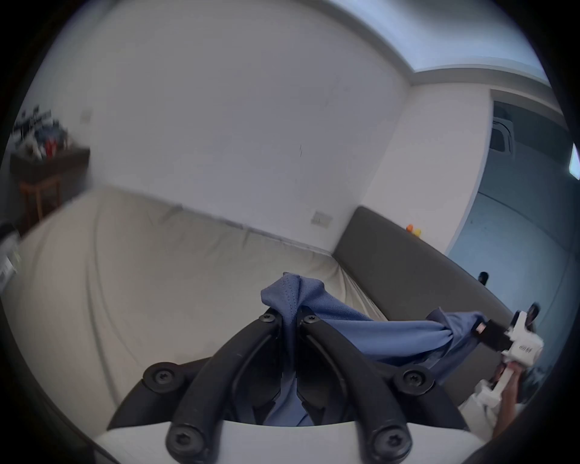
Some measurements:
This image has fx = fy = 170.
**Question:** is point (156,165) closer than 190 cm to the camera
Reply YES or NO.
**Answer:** YES

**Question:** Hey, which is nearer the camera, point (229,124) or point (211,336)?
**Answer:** point (211,336)

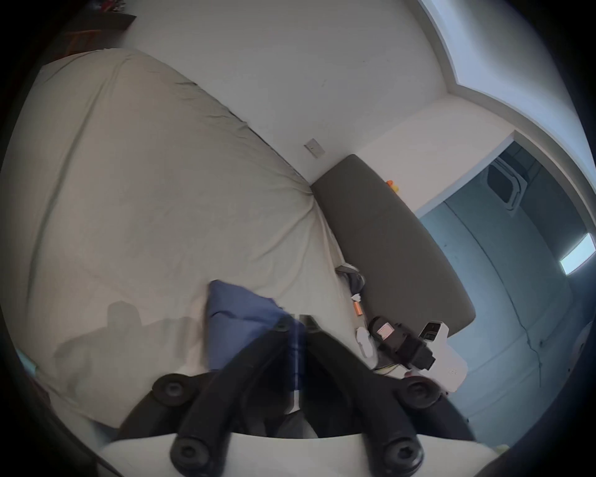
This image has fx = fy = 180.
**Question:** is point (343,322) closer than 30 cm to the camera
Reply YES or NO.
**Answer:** NO

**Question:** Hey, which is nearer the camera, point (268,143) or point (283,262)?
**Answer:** point (283,262)

